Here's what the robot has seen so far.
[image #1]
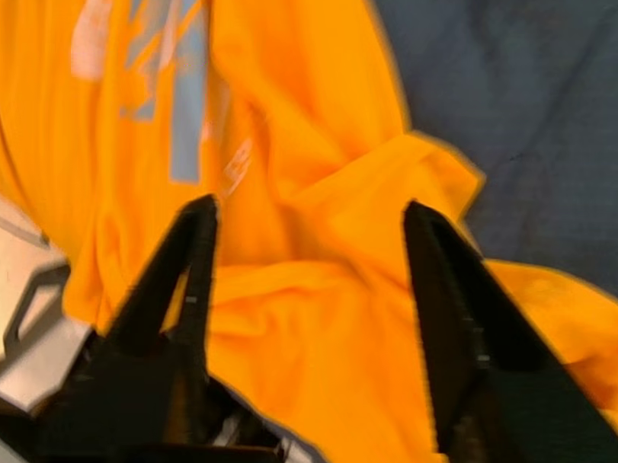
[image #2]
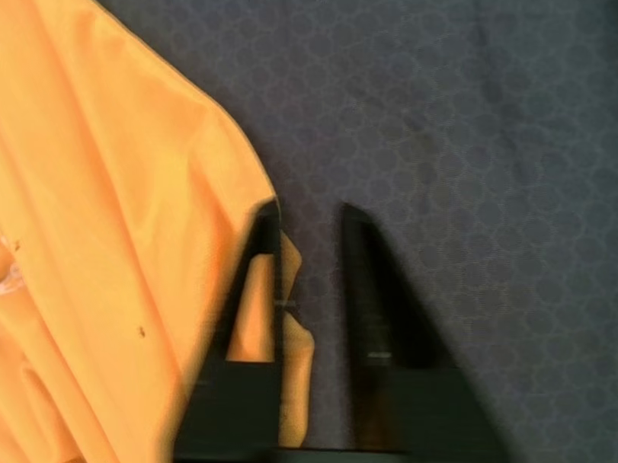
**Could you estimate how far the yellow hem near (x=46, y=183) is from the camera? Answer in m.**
The range from the camera to the yellow hem near (x=46, y=183) is 0.179 m.

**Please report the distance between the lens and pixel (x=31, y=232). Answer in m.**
The distance between the lens and pixel (x=31, y=232) is 0.185 m.

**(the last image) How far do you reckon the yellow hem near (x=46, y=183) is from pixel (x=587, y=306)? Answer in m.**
The direct distance between the yellow hem near (x=46, y=183) and pixel (x=587, y=306) works out to 0.184 m.

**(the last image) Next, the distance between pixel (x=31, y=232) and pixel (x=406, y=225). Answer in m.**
The actual distance between pixel (x=31, y=232) and pixel (x=406, y=225) is close to 0.143 m.

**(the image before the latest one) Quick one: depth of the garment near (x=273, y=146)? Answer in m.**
The range from the camera to the garment near (x=273, y=146) is 0.239 m.

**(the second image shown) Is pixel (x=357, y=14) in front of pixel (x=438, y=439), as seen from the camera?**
nope

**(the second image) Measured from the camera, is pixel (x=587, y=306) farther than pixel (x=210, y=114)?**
nope

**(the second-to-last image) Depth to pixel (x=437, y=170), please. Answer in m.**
Pixel (x=437, y=170) has a depth from the camera of 0.227 m.

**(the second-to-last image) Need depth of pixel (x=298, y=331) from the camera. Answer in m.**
In camera coordinates, pixel (x=298, y=331) has a depth of 0.247 m.

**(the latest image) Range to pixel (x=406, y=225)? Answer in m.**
Pixel (x=406, y=225) is at a depth of 0.155 m.

